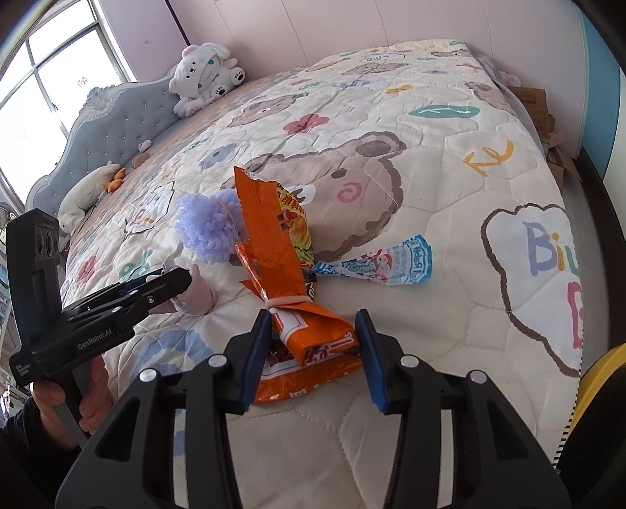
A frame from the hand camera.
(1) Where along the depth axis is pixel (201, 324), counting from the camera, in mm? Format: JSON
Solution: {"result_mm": 164}
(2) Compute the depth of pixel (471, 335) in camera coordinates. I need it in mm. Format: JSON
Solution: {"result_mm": 105}
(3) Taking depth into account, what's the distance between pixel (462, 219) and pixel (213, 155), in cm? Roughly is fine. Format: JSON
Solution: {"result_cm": 44}
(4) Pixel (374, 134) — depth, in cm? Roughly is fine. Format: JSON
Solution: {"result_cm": 26}
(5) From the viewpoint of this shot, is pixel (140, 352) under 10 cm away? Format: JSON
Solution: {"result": false}
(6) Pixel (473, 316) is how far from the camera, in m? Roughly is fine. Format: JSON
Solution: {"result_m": 0.11}
